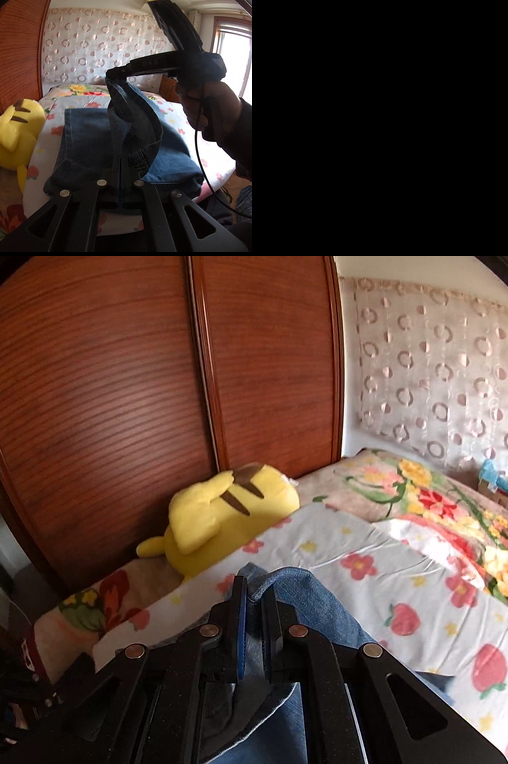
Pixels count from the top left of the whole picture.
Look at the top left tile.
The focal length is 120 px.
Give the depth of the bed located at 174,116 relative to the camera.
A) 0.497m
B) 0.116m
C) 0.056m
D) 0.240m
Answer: A) 0.497m
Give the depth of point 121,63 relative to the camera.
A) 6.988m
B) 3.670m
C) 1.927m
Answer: C) 1.927m
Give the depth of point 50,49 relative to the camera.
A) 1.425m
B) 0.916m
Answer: A) 1.425m
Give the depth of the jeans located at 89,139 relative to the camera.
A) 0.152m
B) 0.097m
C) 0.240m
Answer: C) 0.240m
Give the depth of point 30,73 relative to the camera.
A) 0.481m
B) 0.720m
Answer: B) 0.720m
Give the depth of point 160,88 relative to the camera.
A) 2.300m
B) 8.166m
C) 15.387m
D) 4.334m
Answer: A) 2.300m
